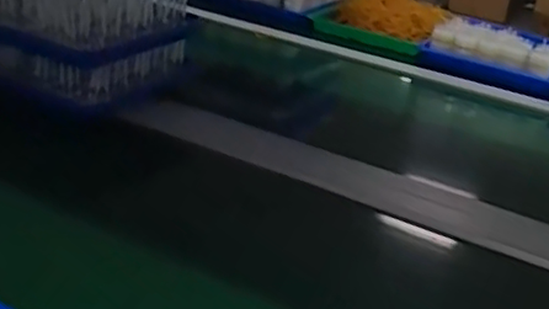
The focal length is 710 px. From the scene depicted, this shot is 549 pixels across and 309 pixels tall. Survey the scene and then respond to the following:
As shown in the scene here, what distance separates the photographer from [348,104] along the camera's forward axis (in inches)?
67.32

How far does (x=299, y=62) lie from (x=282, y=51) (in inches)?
3.05

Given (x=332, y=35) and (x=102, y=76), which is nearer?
(x=102, y=76)

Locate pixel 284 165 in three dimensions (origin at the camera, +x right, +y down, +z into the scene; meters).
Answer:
(0.015, 0.016, 1.040)

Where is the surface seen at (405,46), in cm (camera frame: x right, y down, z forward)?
(25.1, -20.8, 136.8)

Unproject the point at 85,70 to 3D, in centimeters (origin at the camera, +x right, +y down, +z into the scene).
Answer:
(-22.9, -10.2, 86.6)

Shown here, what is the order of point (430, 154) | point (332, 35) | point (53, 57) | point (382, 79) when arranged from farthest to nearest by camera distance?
point (430, 154) > point (382, 79) > point (332, 35) > point (53, 57)

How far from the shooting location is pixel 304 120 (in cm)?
162.1

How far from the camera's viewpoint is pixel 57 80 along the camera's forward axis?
879mm

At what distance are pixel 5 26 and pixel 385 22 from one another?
738mm

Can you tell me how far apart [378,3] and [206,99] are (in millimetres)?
418

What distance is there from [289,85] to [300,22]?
14.6 centimetres

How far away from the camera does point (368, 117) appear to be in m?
1.800

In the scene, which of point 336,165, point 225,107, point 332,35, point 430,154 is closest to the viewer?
point 336,165

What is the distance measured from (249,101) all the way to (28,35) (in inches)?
28.58

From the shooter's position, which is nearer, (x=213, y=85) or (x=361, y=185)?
(x=361, y=185)

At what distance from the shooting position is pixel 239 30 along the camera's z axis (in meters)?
1.370

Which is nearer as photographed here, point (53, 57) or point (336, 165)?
point (53, 57)

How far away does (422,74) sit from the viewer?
1313mm

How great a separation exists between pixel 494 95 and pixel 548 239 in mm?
368

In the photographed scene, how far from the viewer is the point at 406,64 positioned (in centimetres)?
135.5

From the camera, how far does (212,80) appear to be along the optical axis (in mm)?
1521

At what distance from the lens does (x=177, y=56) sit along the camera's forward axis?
98.9 centimetres
